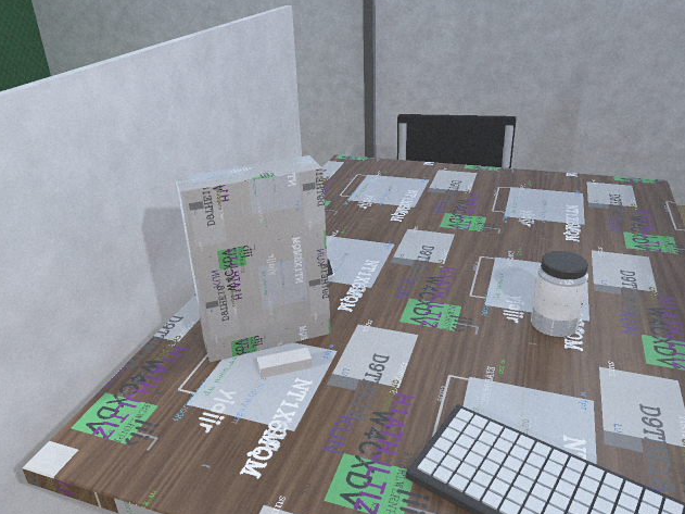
Query: Report the depth value at the jar at 559,293.
Result: ~33.4 in
Query: what depth is the point at 242,265 at
Result: ~31.7 in
Query: I'd like to know which is nearer the camera: the keyboard at 571,502 or the block at 284,362.
Result: the keyboard
